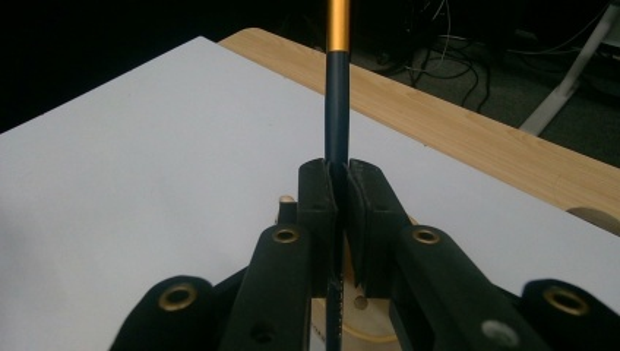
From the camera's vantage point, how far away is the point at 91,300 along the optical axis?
23.8 cm

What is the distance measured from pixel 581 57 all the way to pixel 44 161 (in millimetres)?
1634

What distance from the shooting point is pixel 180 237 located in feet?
0.877

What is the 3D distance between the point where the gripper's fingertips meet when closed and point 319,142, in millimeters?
217

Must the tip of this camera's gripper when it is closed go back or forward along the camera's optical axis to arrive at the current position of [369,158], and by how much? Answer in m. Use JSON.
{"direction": "forward", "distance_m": 0.190}

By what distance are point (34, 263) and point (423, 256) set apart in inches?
12.83

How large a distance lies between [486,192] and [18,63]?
2.451 feet

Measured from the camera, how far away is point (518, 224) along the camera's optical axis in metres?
0.243

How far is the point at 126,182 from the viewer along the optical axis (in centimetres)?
31.6

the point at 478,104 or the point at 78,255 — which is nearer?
the point at 78,255

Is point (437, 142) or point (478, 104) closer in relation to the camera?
point (437, 142)

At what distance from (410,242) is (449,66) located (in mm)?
1738

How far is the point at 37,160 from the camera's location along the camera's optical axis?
0.348m

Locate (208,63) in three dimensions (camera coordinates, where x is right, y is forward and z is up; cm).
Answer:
(-14.3, 45.0, 16.1)

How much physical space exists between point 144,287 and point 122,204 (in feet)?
0.314

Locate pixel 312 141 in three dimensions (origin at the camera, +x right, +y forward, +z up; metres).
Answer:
(0.004, 0.327, 0.036)

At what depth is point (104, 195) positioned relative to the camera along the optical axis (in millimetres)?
307

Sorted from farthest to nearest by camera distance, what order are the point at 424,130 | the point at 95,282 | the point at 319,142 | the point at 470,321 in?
the point at 424,130, the point at 319,142, the point at 95,282, the point at 470,321

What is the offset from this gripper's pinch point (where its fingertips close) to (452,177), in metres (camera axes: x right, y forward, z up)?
(0.117, 0.166, 0.007)

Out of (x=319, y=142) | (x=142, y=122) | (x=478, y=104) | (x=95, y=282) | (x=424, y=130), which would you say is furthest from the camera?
(x=478, y=104)

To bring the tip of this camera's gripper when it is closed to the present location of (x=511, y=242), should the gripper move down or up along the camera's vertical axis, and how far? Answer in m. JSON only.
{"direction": "down", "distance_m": 0.040}

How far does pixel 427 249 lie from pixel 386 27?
5.862 ft

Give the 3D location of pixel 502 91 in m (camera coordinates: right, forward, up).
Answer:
(0.867, 1.412, 0.382)

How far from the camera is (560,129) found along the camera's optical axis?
4.044 ft

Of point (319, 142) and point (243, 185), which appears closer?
point (243, 185)

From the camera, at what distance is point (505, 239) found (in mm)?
236

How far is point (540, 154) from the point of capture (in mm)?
312
